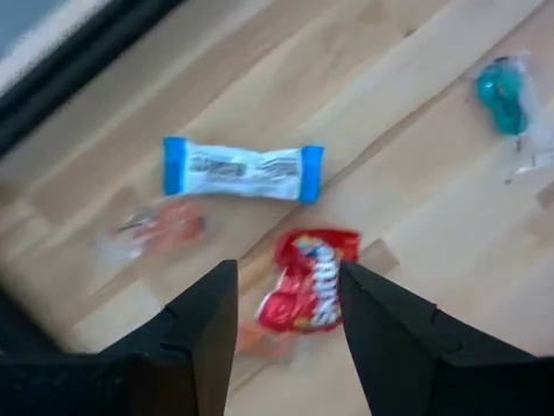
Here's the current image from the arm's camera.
Does the teal sweet at (503, 97) appear on the left or right relative to the tool tip?
Answer: right
In the gripper's own coordinates, how far up or down is the teal sweet at (503, 97) from its approach axis (centimeters)? Count up as positive.
Answer: +4.4
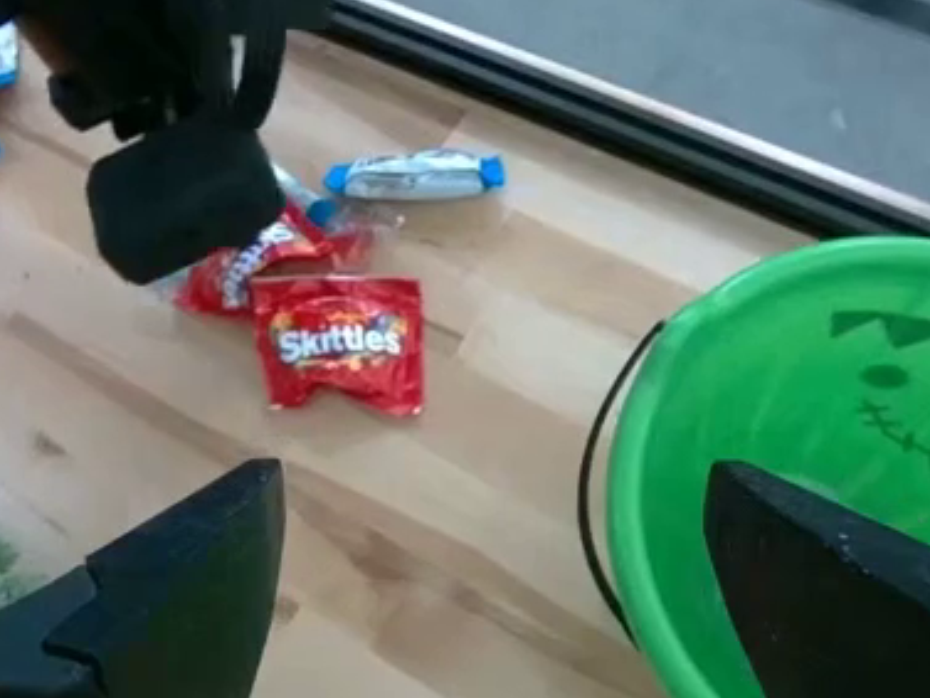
Does the green plastic bucket at (891, 477) appear on the left or right relative to the tool tip?
Answer: right
